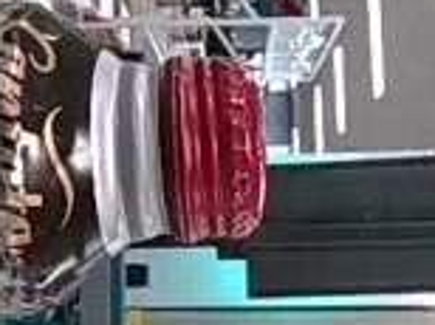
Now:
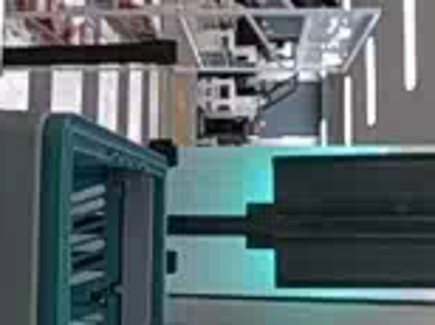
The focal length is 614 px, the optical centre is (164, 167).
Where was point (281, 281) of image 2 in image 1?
[253, 291]
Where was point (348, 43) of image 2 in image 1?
[316, 52]
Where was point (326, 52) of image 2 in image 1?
[294, 61]
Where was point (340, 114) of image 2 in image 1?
[311, 122]
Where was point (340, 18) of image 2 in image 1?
[306, 28]
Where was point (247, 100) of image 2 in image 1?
hidden
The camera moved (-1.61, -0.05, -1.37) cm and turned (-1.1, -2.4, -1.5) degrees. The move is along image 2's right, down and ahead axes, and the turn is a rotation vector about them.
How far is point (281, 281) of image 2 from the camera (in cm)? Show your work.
In image 1: (253, 291)
Lens distortion: small
Without the rotation = (253, 291) rotated by (1.1, 2.4, 1.5) degrees = (276, 282)
Parallax in x = 276 - 281 = -5 px, too small to triangulate
Depth: about 160.1 cm
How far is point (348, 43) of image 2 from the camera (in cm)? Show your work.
In image 1: (316, 52)
Lens distortion: small
Without the rotation = (316, 52) rotated by (1.1, 2.4, 1.5) degrees = (347, 43)
Parallax in x = 347 - 348 = -1 px, too small to triangulate
Depth: about 196.7 cm
